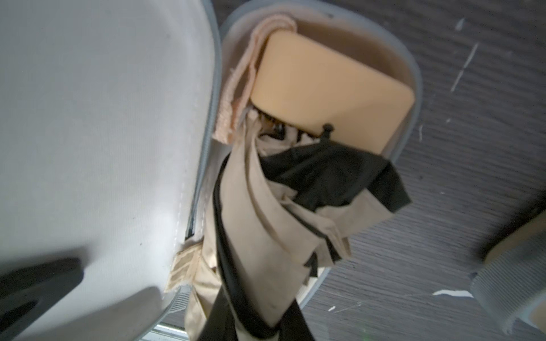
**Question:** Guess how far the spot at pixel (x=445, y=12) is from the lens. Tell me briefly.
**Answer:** Maybe 0.062m.

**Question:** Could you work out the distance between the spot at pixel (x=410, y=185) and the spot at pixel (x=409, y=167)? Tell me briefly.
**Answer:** 0.009m

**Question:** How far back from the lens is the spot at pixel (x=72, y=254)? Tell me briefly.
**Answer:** About 0.081m.

